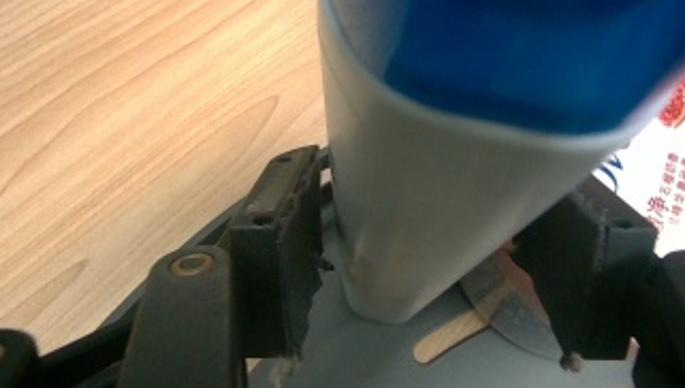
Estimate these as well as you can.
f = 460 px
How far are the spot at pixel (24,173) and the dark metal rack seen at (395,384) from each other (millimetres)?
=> Approximately 168 mm.
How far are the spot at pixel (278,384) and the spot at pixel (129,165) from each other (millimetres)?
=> Approximately 106 mm.
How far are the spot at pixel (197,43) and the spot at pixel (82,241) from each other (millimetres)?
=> Approximately 99 mm.
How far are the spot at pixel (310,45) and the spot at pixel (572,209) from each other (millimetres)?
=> Approximately 164 mm.
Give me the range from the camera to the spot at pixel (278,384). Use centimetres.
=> Approximately 16.5 cm.
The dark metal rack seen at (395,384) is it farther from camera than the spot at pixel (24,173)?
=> No.
